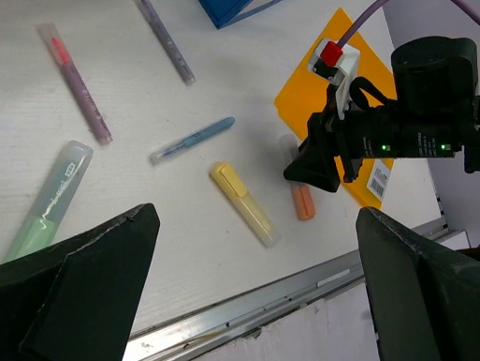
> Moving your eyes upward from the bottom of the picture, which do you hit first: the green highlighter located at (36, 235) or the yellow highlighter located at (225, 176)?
The green highlighter
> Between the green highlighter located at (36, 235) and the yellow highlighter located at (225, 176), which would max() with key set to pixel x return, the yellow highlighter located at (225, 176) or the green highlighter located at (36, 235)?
The yellow highlighter
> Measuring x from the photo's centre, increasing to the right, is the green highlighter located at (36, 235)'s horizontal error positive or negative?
Negative
